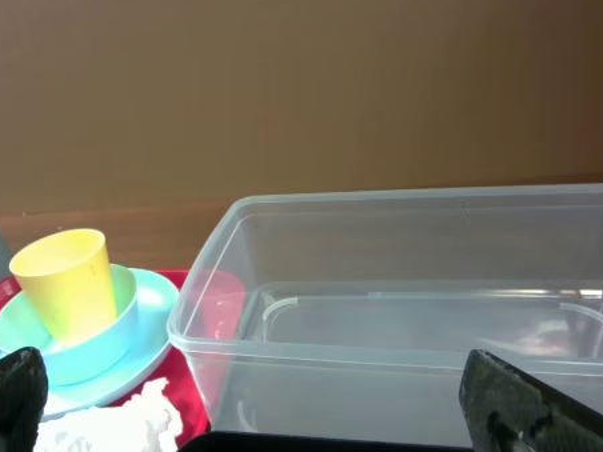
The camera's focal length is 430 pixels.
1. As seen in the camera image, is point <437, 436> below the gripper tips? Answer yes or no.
Yes
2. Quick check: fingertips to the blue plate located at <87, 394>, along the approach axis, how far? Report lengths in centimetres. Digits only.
16.2
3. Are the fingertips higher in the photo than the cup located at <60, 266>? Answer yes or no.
No
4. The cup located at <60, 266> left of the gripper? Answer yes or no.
Yes
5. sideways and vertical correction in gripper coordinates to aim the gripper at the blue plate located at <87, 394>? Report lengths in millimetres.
125 to the left, then 186 down
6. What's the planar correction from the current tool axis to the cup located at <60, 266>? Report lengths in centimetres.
16.3 to the left, then 12.1 down
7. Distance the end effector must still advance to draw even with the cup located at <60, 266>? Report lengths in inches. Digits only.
9.3
